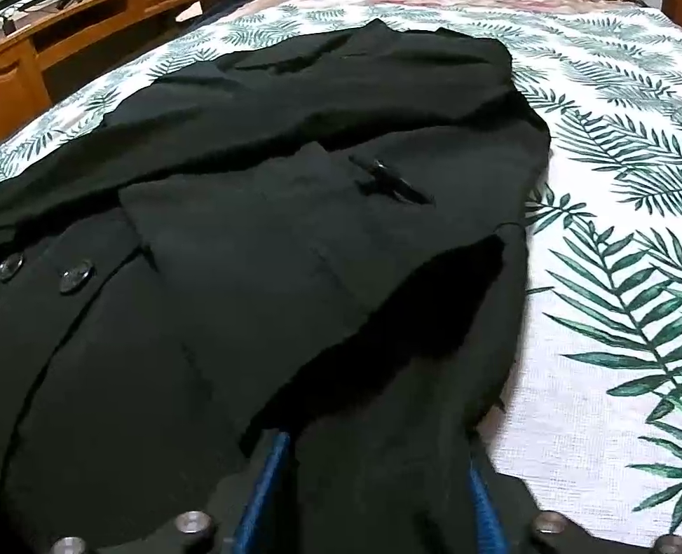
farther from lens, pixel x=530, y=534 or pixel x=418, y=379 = Pixel x=418, y=379
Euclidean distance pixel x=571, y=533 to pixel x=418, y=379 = 7.7 cm
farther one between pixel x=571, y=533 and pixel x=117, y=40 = Pixel x=117, y=40
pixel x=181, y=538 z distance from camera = 6.7 cm
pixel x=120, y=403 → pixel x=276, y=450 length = 7.2 cm
